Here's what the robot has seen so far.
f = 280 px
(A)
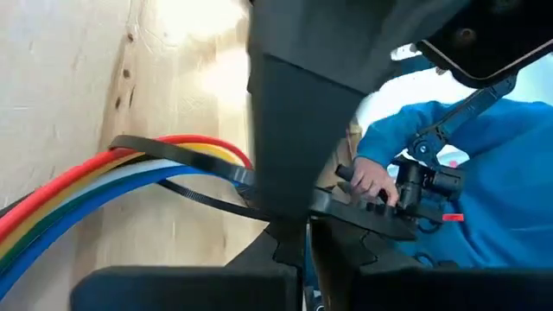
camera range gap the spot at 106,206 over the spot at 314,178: 53 mm
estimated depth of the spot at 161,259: 140 mm
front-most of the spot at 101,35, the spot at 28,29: the spot at 28,29
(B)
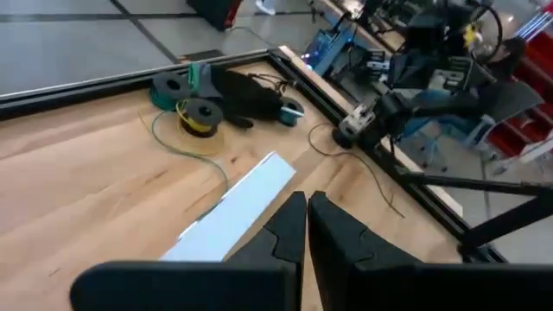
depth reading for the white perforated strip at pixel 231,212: 371 mm
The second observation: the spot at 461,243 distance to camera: 704 mm
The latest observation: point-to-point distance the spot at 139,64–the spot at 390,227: 1907 mm
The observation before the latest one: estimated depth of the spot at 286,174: 67 mm
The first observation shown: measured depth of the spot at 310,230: 89 mm
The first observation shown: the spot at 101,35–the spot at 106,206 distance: 90 mm
